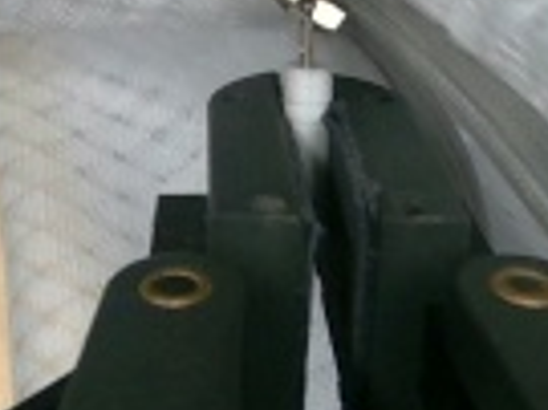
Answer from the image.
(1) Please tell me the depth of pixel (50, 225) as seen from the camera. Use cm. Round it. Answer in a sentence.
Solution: The range from the camera to pixel (50, 225) is 15 cm.
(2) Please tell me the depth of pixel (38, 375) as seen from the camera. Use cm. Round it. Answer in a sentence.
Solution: The range from the camera to pixel (38, 375) is 15 cm.
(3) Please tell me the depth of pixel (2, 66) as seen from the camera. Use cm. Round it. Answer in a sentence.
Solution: The range from the camera to pixel (2, 66) is 15 cm.
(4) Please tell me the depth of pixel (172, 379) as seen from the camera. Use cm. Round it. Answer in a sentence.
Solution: The range from the camera to pixel (172, 379) is 6 cm.
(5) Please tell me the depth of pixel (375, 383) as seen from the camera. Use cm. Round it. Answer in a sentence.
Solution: The range from the camera to pixel (375, 383) is 8 cm.
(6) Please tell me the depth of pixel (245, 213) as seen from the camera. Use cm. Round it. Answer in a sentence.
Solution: The range from the camera to pixel (245, 213) is 8 cm.
